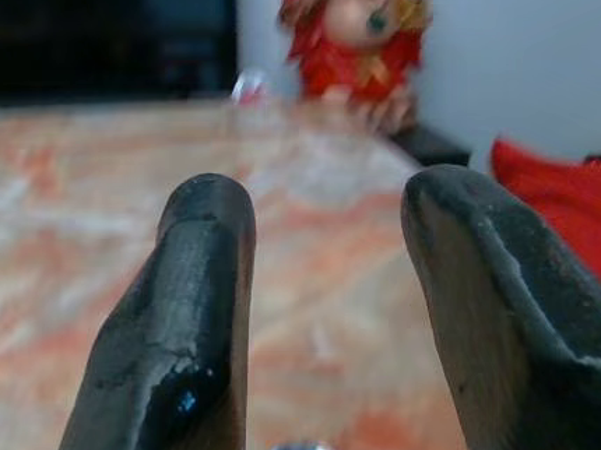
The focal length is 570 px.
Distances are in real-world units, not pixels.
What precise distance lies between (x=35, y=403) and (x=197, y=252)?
24.3cm

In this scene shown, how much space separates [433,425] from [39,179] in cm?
42.7

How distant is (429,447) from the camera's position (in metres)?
0.259

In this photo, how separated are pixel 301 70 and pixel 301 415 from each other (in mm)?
1038

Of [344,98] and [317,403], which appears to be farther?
[344,98]

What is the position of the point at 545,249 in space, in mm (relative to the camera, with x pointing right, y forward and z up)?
(30, 71, -3)

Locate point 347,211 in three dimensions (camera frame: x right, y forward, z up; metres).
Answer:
(0.039, 0.485, 0.012)

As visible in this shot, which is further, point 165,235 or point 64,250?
point 64,250

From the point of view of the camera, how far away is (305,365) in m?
0.304

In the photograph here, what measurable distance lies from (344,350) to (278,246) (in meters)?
0.124

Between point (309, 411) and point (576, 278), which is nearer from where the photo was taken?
point (576, 278)

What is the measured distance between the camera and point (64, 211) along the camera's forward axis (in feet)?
1.503

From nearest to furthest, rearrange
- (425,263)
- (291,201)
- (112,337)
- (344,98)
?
(112,337) → (425,263) → (291,201) → (344,98)

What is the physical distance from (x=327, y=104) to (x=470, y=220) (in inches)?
31.98

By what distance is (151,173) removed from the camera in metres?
0.545

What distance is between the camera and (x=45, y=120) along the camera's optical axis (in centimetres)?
76.2

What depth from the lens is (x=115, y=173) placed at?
542 millimetres

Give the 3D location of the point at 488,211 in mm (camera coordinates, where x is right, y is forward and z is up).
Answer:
(25, 79, 2)

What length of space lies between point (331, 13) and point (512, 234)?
114.5 centimetres

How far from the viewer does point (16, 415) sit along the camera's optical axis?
0.845ft

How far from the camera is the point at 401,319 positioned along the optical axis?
0.349m

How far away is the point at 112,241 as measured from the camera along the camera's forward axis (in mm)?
418

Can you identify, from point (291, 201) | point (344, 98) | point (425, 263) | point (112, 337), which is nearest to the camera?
point (112, 337)
